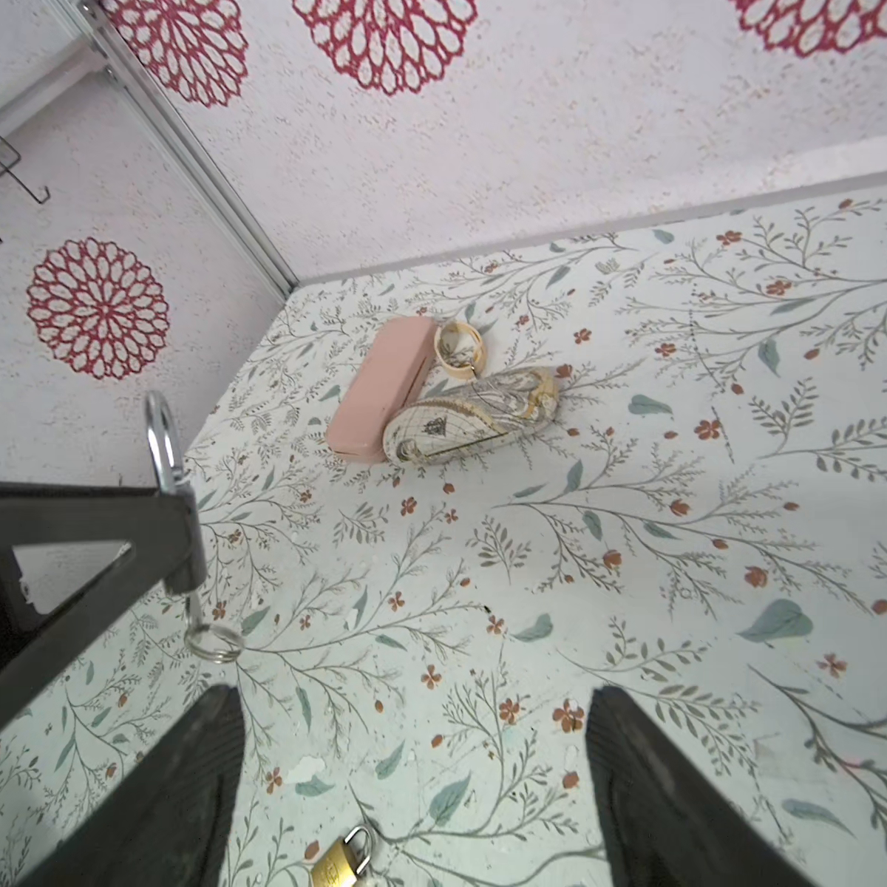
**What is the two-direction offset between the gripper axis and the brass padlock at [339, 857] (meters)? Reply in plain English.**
The sideways and vertical offset from the gripper's axis to the brass padlock at [339, 857] is 0.043 m to the left and 0.252 m down.

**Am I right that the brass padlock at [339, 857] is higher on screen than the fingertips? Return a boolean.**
False.

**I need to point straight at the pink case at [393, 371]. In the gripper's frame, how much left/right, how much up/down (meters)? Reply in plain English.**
To center the pink case at [393, 371] on the tool axis, the gripper moves 0.018 m to the left and 0.088 m down.

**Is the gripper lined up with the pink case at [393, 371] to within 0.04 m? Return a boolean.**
false

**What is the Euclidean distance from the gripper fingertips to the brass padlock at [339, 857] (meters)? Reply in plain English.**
The separation between the fingertips and the brass padlock at [339, 857] measures 0.272 m.

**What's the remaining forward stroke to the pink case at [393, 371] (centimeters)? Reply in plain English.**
The remaining forward travel before the fingers are even with the pink case at [393, 371] is 41.3 cm.

